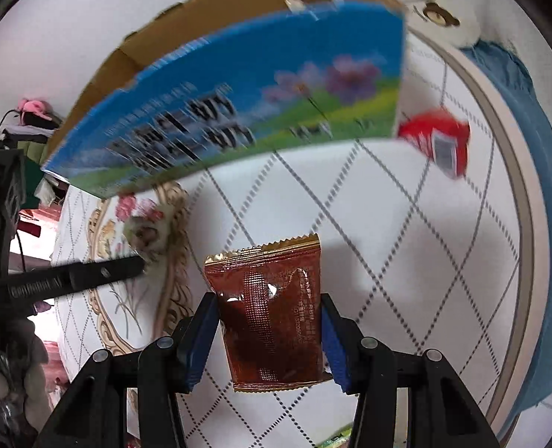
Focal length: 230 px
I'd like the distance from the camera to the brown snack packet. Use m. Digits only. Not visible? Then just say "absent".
0.104
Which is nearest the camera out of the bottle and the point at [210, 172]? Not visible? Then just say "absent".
absent
